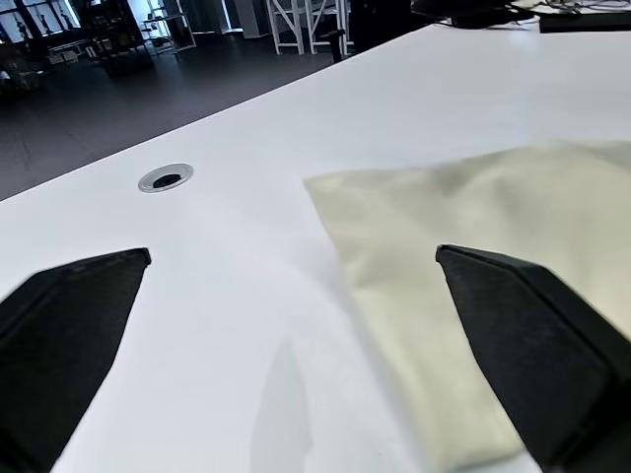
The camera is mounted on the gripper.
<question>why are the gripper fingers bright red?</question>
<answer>they aren't, they're black</answer>
<question>Find the depth of the point at (449, 212).</question>
<answer>Approximately 22.7 cm.</answer>
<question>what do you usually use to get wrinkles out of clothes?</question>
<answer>an iron or a steamer</answer>
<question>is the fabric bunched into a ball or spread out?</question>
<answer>It's spread out mostly flat.</answer>
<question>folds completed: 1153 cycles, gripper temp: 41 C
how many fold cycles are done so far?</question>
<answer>1153 fold cycles are done.</answer>
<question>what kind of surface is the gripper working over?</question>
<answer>a white tabletop</answer>
